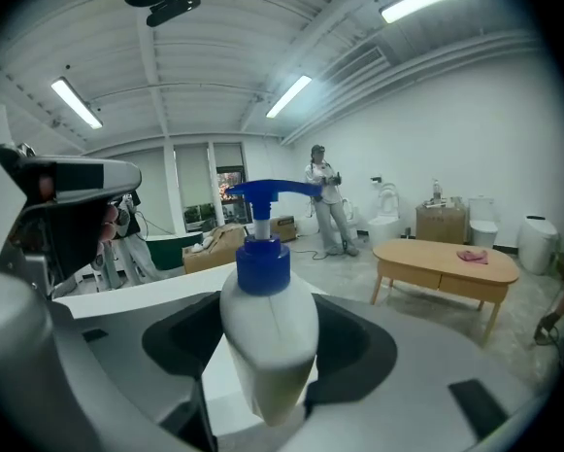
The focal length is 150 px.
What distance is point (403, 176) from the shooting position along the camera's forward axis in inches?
78.06

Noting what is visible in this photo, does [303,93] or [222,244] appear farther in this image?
[303,93]

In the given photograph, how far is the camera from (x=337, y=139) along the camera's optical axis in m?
2.832

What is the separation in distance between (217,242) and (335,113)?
132.42 inches

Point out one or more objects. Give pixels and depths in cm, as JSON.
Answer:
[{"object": "bottle", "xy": [269, 350], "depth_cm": 7.9}]

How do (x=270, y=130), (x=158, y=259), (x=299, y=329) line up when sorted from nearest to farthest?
(x=299, y=329), (x=158, y=259), (x=270, y=130)

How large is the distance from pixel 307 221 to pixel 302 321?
3.413m

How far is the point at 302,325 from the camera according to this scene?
8.5 centimetres

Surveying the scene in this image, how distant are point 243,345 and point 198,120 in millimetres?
3603

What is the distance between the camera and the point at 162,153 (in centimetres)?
242.1

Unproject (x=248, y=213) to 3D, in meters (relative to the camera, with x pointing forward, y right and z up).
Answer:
(3.766, -0.868, 0.331)

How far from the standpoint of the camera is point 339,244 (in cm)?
232.9

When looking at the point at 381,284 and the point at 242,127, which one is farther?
the point at 242,127

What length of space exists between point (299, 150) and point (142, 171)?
4.001 meters

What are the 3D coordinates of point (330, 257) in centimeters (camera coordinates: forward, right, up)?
(211.6, 72.1, -46.2)

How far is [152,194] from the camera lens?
2452 mm

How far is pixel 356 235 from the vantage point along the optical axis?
274.4 centimetres

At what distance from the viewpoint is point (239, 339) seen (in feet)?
0.260
